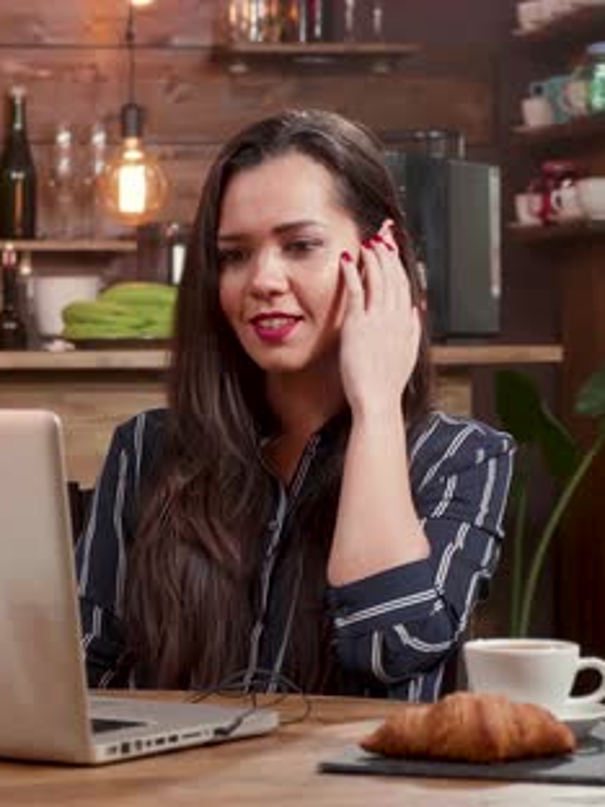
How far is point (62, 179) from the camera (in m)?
6.121
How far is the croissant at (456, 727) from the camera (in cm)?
160.0
